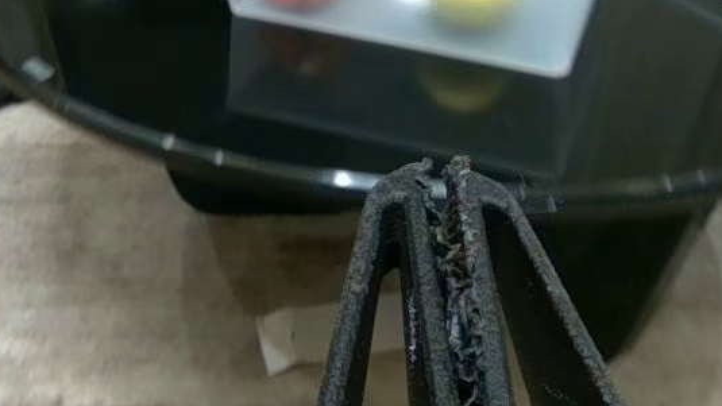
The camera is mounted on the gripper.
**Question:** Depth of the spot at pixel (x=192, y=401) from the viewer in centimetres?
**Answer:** 85.9 centimetres

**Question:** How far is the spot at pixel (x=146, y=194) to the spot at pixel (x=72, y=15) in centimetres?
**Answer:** 50.7 centimetres

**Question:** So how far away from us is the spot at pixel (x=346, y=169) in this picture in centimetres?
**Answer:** 48.4 centimetres

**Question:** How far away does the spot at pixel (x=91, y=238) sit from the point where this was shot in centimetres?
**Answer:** 103.3 centimetres

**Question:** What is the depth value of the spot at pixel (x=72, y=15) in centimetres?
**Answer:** 60.3 centimetres

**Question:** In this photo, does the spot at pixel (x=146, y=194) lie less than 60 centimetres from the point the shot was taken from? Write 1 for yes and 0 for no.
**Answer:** 0

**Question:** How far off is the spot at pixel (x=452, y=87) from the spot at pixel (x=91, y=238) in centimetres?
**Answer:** 62.8 centimetres

